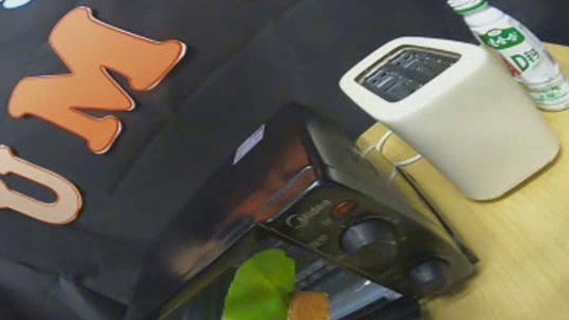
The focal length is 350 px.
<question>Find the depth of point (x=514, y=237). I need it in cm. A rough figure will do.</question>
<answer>24 centimeters</answer>
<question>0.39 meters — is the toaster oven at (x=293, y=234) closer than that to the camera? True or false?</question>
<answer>true</answer>
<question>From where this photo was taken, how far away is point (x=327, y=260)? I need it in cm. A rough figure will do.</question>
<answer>22 centimeters</answer>
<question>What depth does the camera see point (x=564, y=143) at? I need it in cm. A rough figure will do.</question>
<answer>25 centimeters</answer>
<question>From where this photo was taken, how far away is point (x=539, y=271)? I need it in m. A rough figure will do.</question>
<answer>0.20 meters</answer>
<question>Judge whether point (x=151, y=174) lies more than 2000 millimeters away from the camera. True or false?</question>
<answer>false</answer>
